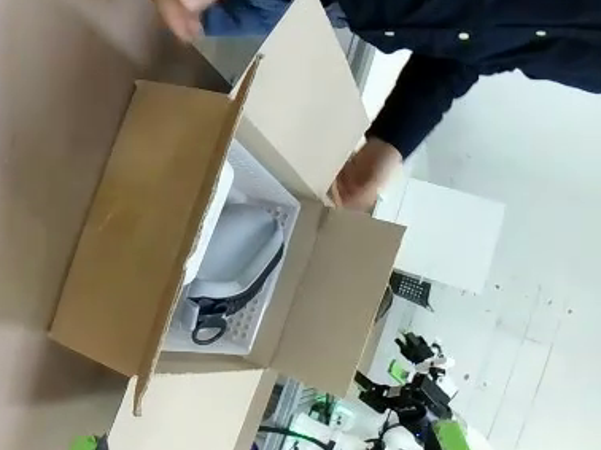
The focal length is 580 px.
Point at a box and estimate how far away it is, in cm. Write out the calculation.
Location: (296, 113)
Opposite edges: (188, 387), (321, 7)
Size in pixels = sqrt((321 - 188)**2 + (387 - 7)**2) = 403 px
Actual size ~ 40.2 cm
Depth = focal length * actual size / size in pixels = 580 * 40.2 / 403 = 57.9 cm
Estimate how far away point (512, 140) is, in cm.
264.8
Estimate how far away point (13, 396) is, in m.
0.489
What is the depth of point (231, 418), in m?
0.732
